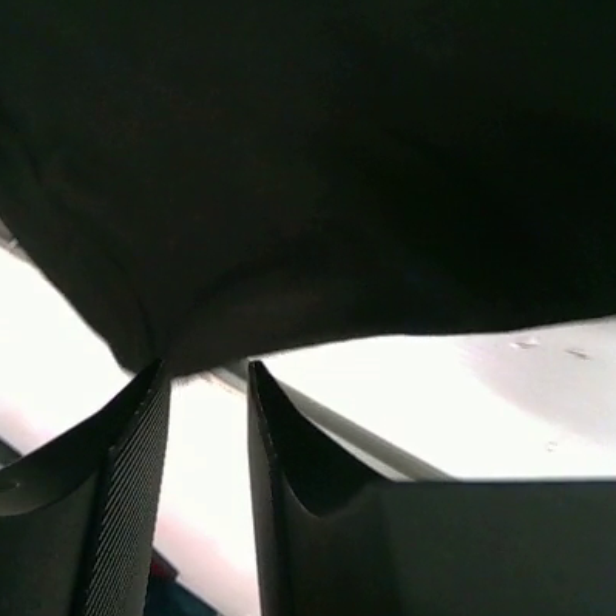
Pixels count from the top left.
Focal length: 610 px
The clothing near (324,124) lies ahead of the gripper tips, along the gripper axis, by 0.069 m.
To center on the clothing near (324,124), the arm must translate right.
